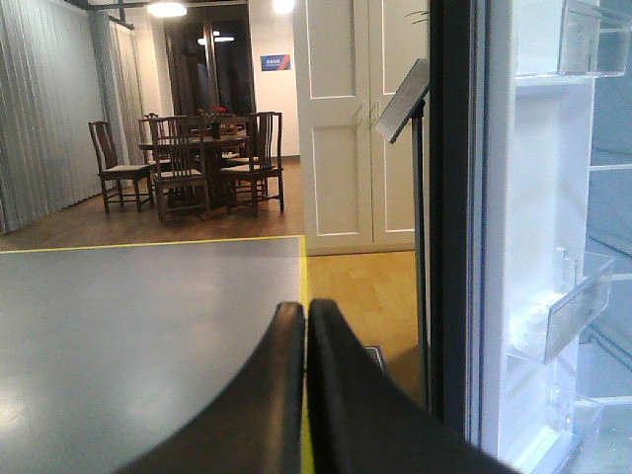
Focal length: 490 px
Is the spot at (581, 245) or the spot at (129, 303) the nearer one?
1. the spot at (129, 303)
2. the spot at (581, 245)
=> 2.
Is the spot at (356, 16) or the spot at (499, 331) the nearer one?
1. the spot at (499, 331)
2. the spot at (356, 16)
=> 1.
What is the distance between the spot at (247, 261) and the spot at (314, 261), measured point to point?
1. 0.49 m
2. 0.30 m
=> 1.
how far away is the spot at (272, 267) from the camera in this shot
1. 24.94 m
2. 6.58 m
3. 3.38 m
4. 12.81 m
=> 3.
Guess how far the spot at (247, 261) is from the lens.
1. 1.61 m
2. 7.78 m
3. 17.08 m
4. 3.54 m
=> 4.
